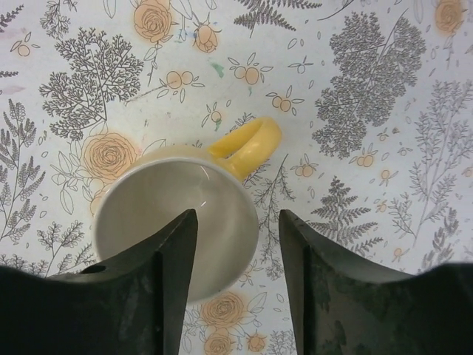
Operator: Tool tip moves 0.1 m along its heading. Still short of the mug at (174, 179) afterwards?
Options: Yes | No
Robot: No
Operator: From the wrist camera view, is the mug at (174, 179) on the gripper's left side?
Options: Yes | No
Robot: Yes
